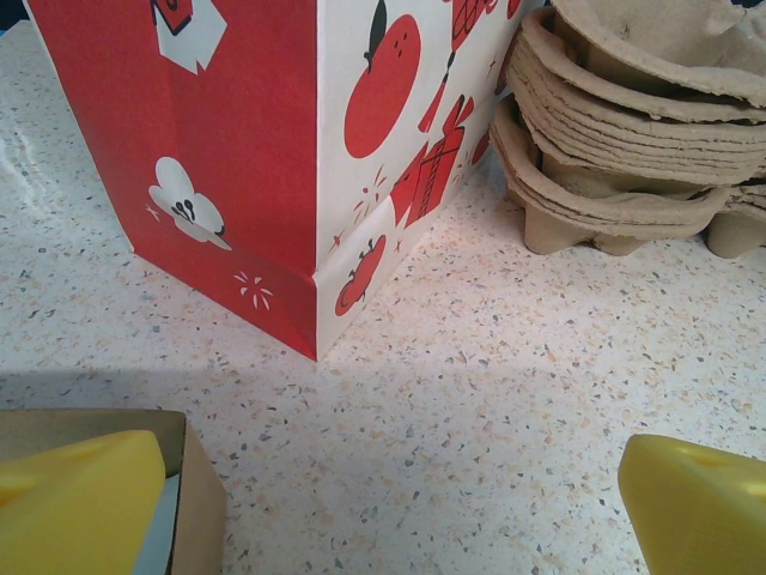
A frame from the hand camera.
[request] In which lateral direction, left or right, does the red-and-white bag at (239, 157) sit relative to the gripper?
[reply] left
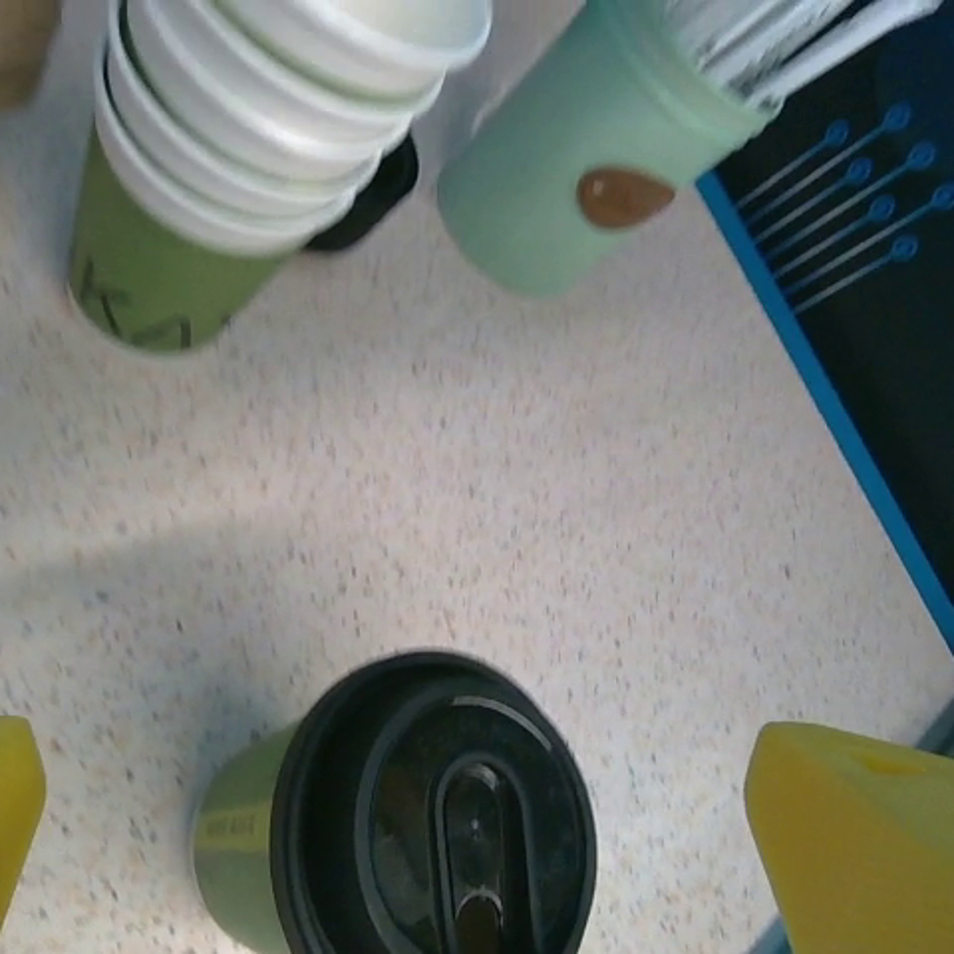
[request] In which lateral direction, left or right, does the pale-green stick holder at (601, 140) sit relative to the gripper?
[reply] right
